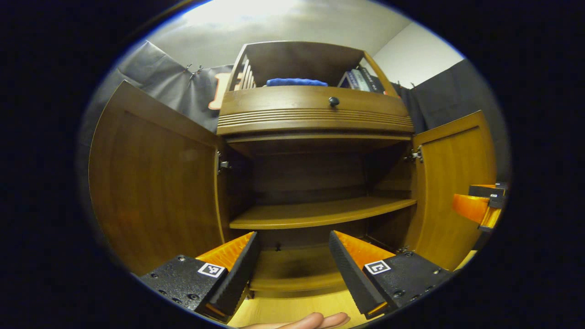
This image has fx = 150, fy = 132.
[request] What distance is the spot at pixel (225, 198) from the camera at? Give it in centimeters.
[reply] 30.5 centimeters
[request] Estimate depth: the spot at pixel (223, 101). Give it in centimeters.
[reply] 31.6 centimeters
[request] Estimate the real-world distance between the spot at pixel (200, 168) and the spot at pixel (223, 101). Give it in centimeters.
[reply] 21.0 centimeters
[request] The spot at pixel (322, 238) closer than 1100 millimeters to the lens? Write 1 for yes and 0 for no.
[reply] 1
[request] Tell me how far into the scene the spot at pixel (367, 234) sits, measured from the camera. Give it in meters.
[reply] 0.624 meters
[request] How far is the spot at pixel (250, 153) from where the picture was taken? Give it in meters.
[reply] 0.494 meters
